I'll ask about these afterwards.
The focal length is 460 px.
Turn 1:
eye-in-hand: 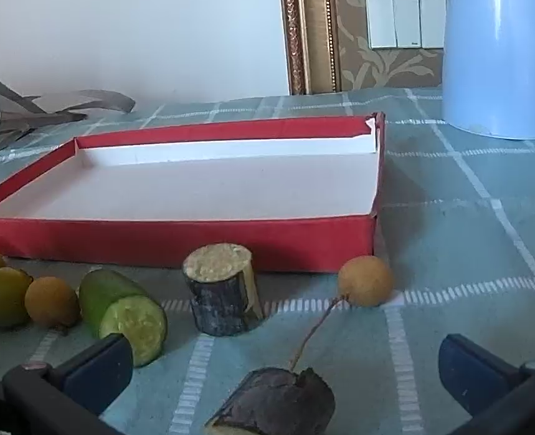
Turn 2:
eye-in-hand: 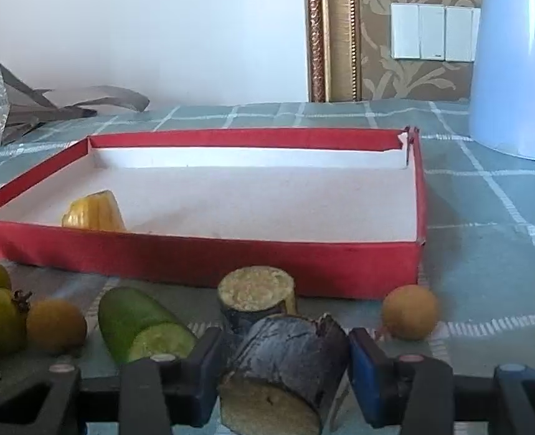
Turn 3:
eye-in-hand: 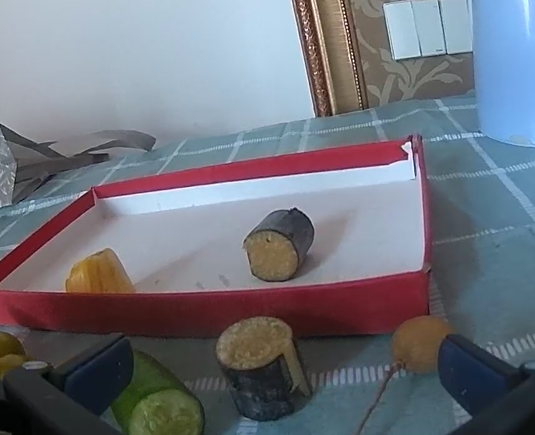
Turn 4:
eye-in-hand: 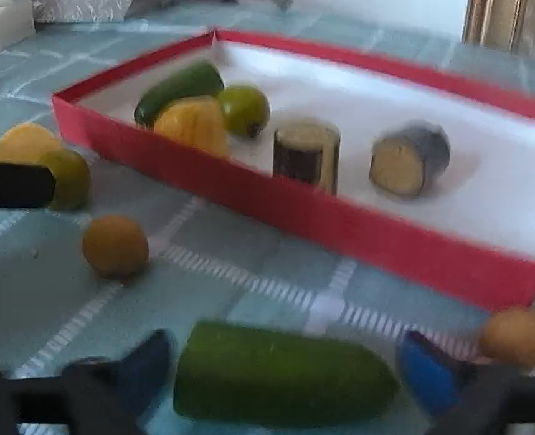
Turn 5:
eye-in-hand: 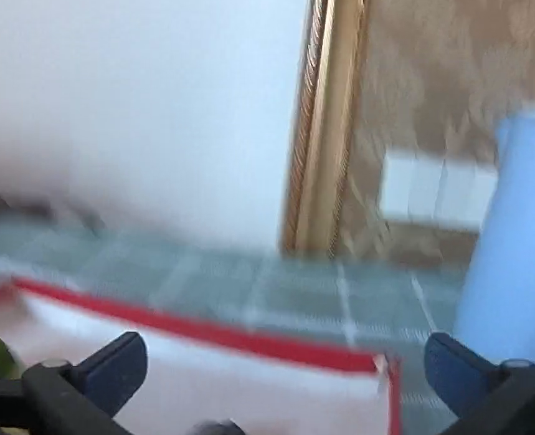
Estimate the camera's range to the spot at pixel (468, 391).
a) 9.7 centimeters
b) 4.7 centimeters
a

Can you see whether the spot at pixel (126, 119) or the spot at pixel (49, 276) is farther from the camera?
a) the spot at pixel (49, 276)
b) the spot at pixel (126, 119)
b

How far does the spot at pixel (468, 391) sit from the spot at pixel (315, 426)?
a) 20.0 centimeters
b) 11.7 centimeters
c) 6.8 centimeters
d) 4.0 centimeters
a

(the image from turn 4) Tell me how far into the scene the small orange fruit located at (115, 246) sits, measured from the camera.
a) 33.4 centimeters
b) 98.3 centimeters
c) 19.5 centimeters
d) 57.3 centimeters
c

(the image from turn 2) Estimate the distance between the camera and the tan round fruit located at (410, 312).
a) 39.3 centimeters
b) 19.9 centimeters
b

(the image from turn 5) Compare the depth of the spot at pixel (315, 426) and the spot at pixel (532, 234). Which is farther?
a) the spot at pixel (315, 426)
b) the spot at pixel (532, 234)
b

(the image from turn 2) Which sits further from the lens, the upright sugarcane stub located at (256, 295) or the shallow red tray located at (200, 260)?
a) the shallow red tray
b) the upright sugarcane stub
a

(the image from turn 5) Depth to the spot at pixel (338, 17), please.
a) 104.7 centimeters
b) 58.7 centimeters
b

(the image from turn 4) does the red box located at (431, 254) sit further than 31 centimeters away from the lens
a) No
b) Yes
a

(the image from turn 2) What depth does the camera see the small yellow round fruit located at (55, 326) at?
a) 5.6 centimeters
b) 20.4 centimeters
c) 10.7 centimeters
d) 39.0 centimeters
b

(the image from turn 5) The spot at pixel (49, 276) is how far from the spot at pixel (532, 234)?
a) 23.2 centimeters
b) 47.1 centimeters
b

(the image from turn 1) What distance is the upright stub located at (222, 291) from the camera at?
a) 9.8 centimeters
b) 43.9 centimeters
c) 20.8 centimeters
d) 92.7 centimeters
c

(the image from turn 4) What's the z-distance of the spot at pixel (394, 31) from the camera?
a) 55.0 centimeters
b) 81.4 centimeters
a

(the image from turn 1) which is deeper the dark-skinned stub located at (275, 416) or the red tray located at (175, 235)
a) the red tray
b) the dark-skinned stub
a

